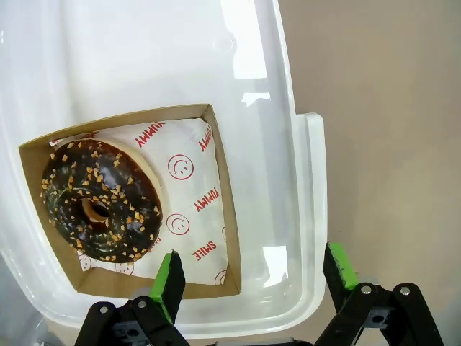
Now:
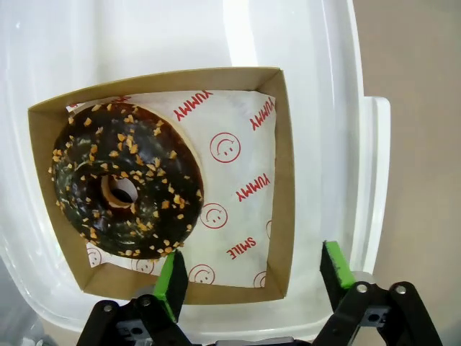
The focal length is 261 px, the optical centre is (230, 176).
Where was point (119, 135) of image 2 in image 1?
[87, 168]
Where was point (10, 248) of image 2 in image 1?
[15, 258]
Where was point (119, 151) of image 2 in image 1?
[89, 181]
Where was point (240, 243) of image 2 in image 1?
[203, 246]
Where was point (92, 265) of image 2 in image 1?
[84, 269]
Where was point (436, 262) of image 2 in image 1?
[405, 257]
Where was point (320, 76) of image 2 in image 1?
[257, 98]
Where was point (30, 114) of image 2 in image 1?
[21, 151]
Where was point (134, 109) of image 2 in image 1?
[98, 145]
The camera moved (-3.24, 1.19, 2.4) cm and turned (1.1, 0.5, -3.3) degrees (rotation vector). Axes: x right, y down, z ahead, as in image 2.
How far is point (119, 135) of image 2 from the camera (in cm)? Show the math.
Match in image 1: (87, 168)
Lens distortion: too large to triangulate
Depth by eye ~ 11.3 cm
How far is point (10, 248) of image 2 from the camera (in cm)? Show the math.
Match in image 1: (15, 258)
Lens distortion: too large to triangulate
Depth by eye ~ 17.5 cm
